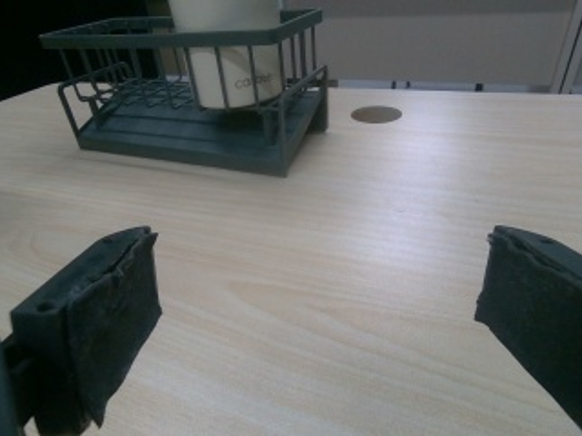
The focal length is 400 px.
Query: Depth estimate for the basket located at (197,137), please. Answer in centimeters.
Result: approx. 34 cm
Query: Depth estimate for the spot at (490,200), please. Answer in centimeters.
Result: approx. 26 cm
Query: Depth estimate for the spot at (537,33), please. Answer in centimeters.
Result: approx. 129 cm
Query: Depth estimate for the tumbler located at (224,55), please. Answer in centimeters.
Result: approx. 27 cm
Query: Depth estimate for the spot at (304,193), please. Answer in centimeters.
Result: approx. 28 cm
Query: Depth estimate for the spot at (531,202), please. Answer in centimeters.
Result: approx. 25 cm
